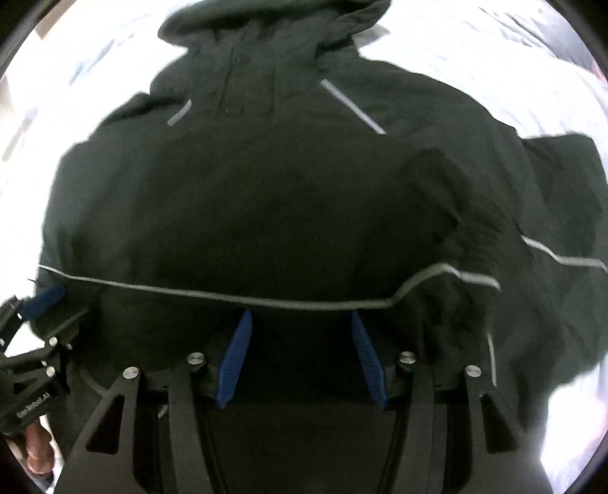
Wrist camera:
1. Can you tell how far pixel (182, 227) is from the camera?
12.9 cm
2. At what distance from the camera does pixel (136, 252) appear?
12.8 cm
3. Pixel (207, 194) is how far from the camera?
13.4 cm
